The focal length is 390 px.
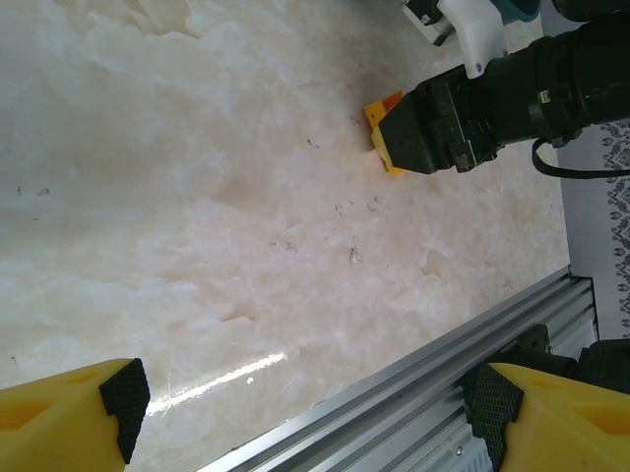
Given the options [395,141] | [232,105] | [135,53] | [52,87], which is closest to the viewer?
[52,87]

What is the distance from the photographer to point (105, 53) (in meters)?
0.21

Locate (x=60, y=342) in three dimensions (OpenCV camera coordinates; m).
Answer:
(-0.125, 0.052, 0.194)

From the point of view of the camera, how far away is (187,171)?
238 millimetres

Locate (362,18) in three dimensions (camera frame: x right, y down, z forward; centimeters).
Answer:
(4.8, -19.6, 34.1)

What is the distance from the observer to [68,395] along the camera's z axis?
0.233 feet

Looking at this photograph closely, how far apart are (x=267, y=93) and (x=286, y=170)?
56mm

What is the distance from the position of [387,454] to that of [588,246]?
544 millimetres

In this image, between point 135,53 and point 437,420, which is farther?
point 437,420

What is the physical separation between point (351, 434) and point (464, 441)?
16.5 cm

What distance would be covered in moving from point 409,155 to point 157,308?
204mm

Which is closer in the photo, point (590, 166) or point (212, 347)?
point (212, 347)

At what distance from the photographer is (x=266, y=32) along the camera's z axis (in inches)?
10.95

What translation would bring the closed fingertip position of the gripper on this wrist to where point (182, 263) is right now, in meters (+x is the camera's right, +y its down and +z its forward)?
(-0.077, -0.020, 0.140)

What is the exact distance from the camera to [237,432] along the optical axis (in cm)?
25.0

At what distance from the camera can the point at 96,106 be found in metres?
0.21

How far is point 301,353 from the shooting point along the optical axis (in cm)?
28.4

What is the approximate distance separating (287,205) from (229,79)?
0.308 ft

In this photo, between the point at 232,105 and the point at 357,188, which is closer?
the point at 232,105

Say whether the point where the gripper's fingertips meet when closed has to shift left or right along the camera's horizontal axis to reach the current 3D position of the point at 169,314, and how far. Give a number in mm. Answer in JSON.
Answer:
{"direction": "left", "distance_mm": 83}

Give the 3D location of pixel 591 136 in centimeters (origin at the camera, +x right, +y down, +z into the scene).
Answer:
(46.1, -16.8, 62.5)

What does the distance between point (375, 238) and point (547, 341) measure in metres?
0.36

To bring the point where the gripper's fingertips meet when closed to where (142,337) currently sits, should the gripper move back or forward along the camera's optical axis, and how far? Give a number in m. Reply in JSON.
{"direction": "forward", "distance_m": 0.124}

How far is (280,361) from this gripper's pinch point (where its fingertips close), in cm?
18.7

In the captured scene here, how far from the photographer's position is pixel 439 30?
25.4cm

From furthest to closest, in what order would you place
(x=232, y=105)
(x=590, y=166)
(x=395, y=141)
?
(x=590, y=166) → (x=395, y=141) → (x=232, y=105)

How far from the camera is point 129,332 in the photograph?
0.21 m
